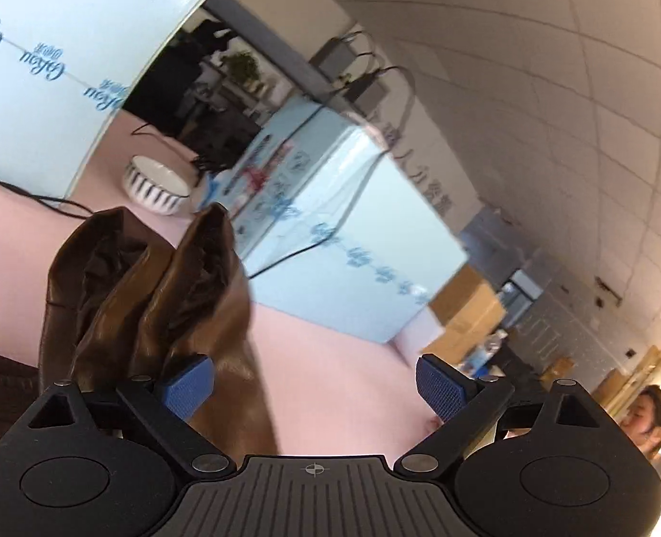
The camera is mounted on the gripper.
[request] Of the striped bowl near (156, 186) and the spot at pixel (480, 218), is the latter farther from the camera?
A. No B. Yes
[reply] B
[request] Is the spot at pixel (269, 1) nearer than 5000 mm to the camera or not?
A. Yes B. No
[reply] A
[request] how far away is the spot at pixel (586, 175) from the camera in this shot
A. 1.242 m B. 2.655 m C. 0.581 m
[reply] B
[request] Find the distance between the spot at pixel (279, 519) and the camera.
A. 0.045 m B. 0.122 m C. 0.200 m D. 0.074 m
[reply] A
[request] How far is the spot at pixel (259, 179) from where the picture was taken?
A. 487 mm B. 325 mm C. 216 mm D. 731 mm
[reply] A
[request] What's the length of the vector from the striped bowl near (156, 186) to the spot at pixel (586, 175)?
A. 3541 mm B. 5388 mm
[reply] A
